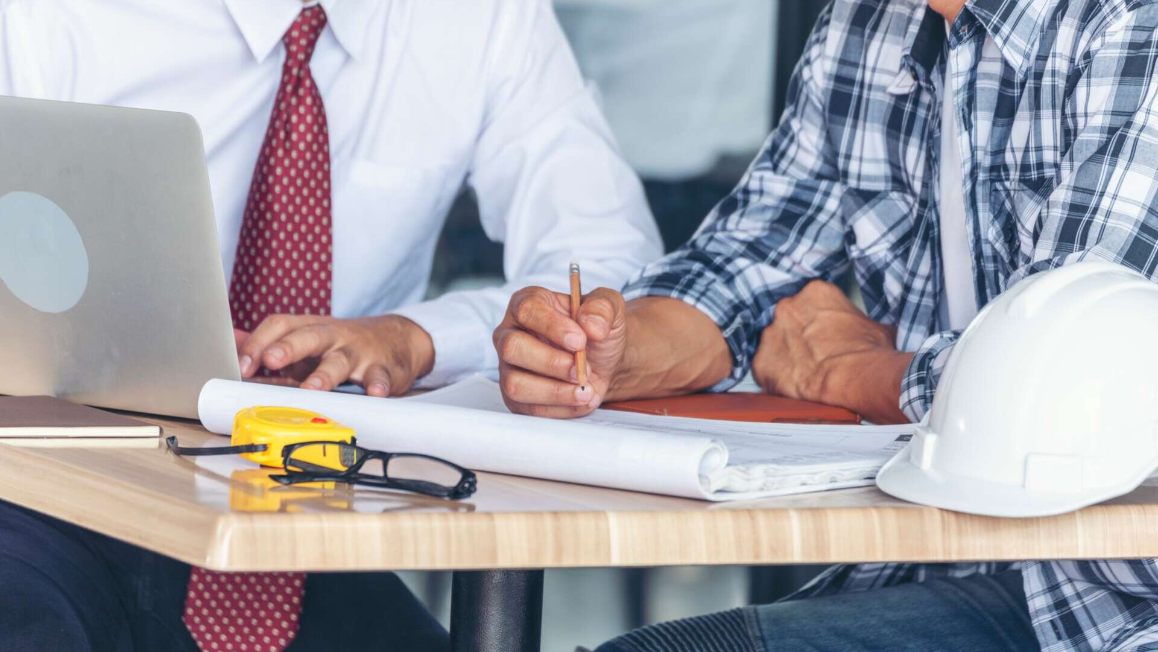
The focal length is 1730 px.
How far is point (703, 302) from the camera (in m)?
1.554
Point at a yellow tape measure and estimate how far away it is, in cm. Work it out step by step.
Location: (284, 431)
Opposite edges: (233, 431), (353, 431)
Span in pixels = 353 - 233 = 120 px
Real span ≈ 6.9 cm
Distance from the camera = focal length * real span / span in pixels = 1730 * 6.9 / 120 = 99.5 cm
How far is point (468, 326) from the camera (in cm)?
169.5
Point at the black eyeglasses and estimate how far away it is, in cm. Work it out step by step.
Location: (360, 466)
Opposite edges: (166, 441), (476, 480)
Span in pixels = sqrt((476 - 166)^2 + (480 - 441)^2) = 312 px
Real span ≈ 17.4 cm
Distance from the camera = focal length * real span / span in pixels = 1730 * 17.4 / 312 = 96.5 cm
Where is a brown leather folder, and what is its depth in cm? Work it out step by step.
Location: (741, 409)
Opposite edges: (605, 404), (859, 418)
Span in pixels = sqrt((859 - 605)^2 + (418 - 404)^2) = 254 px
Real span ≈ 20.2 cm
Distance from the camera = focal length * real span / span in pixels = 1730 * 20.2 / 254 = 137.6 cm
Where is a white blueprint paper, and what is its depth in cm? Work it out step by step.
Location: (592, 440)
Opposite edges: (198, 405), (876, 469)
Span in pixels = sqrt((876 - 198)^2 + (469 - 405)^2) = 681 px
Real span ≈ 39.3 cm
Distance from the camera = focal length * real span / span in pixels = 1730 * 39.3 / 681 = 99.8 cm
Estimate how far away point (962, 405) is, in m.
0.966
